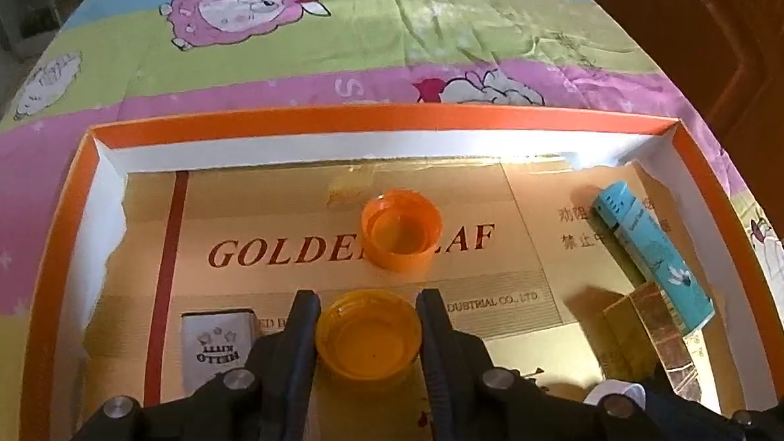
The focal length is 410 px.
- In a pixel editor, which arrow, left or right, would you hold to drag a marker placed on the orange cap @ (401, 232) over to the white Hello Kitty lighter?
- left
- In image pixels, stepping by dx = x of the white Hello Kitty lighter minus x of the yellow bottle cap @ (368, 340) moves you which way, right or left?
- left
